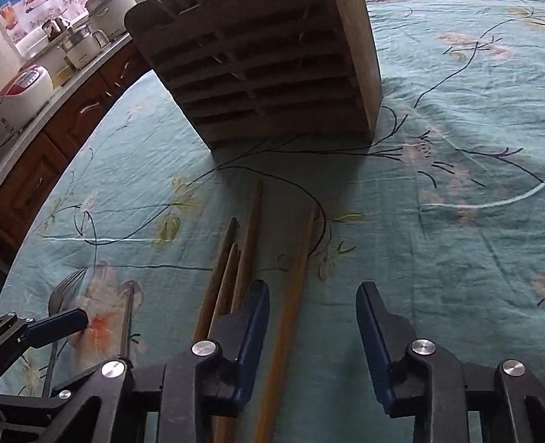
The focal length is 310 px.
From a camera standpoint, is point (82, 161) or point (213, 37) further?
point (82, 161)

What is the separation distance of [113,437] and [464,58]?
0.969ft

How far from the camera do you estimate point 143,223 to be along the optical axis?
22.7 cm

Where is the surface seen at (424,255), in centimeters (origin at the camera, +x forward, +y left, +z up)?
(12.5, -6.6, -1.6)

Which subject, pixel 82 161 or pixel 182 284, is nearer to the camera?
pixel 182 284

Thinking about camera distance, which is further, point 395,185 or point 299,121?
point 299,121

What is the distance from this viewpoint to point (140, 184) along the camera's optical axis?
0.863 ft

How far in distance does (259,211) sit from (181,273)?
60mm

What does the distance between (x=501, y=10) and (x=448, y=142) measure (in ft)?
0.846

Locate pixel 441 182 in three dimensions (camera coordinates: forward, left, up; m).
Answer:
(0.141, -0.086, 0.020)

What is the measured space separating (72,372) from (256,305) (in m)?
0.174

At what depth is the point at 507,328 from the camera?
9.0 centimetres

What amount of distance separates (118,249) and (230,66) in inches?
6.16

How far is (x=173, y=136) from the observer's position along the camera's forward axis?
291 millimetres

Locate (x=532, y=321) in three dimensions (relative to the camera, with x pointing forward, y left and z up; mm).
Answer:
(86, -100, -42)

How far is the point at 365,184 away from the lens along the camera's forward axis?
0.161 m

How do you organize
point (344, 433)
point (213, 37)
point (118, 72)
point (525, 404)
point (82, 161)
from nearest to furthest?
1. point (525, 404)
2. point (344, 433)
3. point (213, 37)
4. point (82, 161)
5. point (118, 72)

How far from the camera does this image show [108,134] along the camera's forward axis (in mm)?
400

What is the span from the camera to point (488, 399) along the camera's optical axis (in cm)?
5.8

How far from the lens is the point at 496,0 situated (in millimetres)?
240

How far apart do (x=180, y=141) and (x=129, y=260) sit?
0.416ft

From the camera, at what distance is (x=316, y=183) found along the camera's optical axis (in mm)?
176

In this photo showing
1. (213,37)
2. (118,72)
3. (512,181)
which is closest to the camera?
(512,181)
